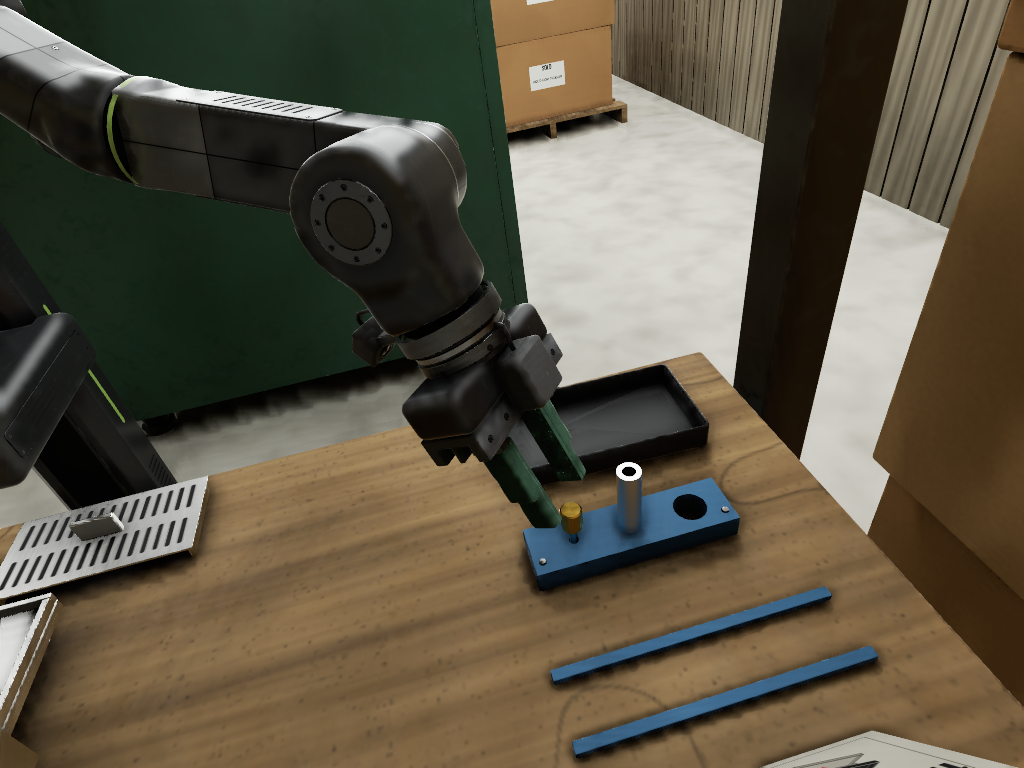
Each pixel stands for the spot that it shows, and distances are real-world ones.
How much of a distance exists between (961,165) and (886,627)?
7.605 ft

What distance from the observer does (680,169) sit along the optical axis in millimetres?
3073

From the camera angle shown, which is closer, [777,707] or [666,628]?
[777,707]

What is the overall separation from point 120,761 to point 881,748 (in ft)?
1.496

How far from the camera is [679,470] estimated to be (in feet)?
1.719

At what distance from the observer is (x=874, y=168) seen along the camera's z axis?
244.9 cm

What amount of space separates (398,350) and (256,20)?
0.888m

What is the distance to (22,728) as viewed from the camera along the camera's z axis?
0.415 metres

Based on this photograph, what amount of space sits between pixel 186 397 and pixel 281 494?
1.392 metres

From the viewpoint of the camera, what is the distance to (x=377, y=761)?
1.212ft

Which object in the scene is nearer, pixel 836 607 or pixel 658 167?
pixel 836 607

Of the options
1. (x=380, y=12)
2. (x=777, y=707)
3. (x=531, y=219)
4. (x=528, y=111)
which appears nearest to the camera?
(x=777, y=707)

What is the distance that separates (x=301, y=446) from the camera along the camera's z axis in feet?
5.676

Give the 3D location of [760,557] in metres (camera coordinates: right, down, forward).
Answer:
(0.185, 0.129, 0.447)

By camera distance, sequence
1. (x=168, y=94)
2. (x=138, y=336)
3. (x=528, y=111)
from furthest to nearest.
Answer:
1. (x=528, y=111)
2. (x=138, y=336)
3. (x=168, y=94)

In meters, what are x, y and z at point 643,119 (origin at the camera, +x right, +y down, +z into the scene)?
(0.843, -1.696, 3.844)

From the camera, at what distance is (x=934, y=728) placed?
346 millimetres

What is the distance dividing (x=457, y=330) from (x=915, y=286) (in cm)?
214.7

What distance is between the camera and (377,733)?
38.2cm

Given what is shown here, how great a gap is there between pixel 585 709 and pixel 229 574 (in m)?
0.308

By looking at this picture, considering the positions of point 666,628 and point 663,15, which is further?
point 663,15

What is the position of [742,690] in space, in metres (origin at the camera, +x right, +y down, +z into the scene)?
(0.142, 0.189, 0.369)

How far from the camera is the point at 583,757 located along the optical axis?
35.7 centimetres
